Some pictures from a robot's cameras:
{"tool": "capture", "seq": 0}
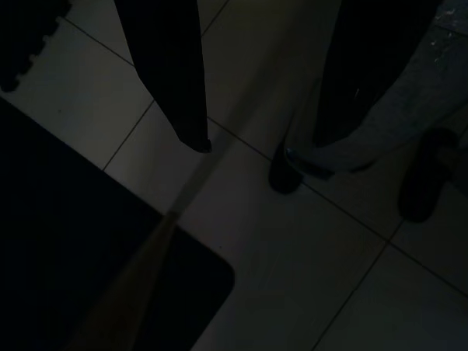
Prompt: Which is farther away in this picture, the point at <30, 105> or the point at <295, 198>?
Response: The point at <30, 105> is farther.

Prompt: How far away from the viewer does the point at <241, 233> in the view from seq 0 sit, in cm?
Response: Depth: 64.4 cm.

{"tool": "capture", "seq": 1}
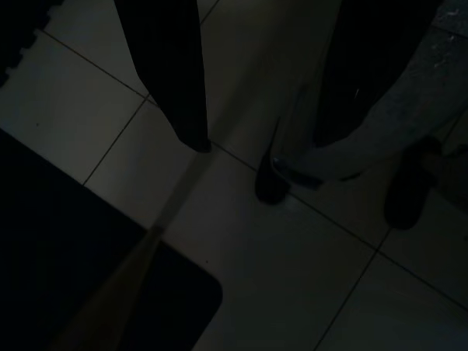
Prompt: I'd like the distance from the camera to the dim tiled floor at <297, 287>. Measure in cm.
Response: Roughly 60.4 cm.

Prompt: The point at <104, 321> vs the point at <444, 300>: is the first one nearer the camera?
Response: Yes.

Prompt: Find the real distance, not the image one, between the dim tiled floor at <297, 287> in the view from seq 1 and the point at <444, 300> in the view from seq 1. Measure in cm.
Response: My estimate is 28.1 cm.

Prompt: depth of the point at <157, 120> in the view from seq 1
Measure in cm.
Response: Depth: 67.6 cm.

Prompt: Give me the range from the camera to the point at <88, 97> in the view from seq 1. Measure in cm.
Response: It's about 70.2 cm away.

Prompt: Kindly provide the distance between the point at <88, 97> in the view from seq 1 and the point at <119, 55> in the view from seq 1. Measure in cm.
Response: Around 12.0 cm.

